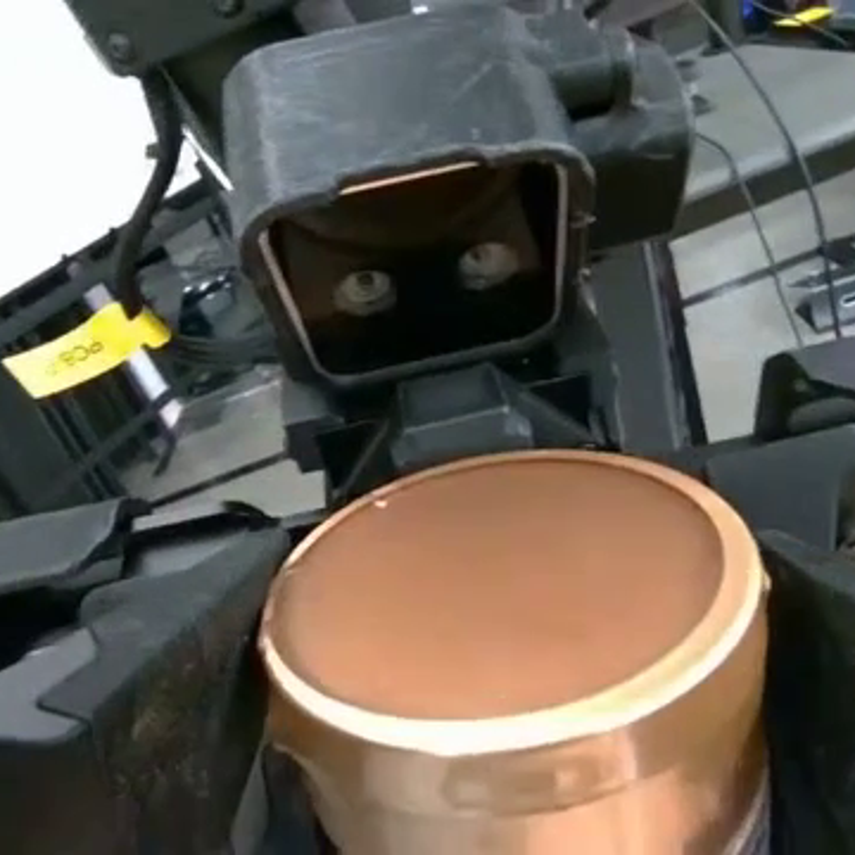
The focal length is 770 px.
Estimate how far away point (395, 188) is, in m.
0.11
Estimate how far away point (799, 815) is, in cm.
9.1
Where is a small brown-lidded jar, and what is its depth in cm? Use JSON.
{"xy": [516, 621], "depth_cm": 9.5}
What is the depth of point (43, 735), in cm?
5.4
